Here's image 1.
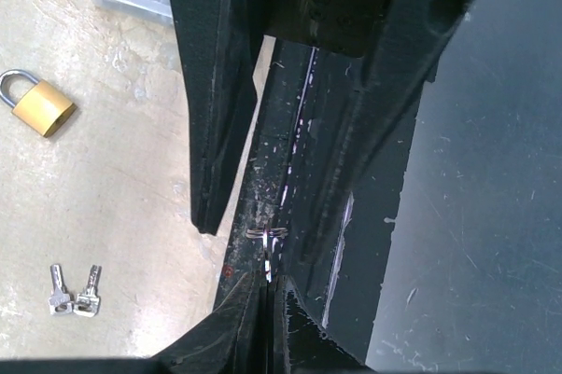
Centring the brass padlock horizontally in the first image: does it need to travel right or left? right
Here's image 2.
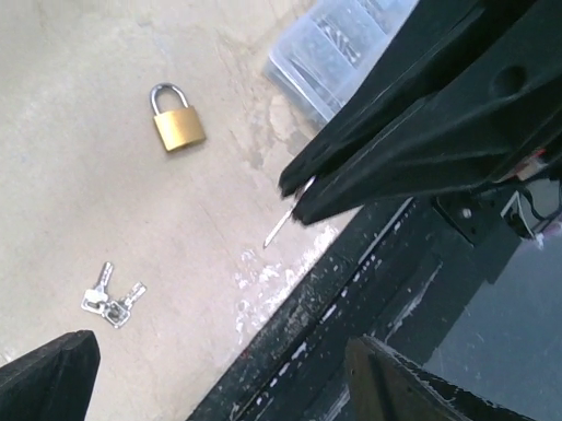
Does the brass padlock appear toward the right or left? left
